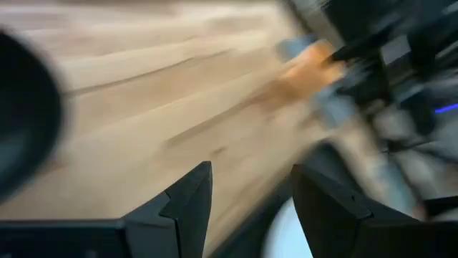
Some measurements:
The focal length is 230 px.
1. What's the lateral misalignment of the bowl near <21, 129> relative to the jaws? A rough figure will do.
left 19 cm
2. From the tips of the fingers, how far forward along the approach axis is the bowl near <21, 129>? A rough figure will do.
9 cm
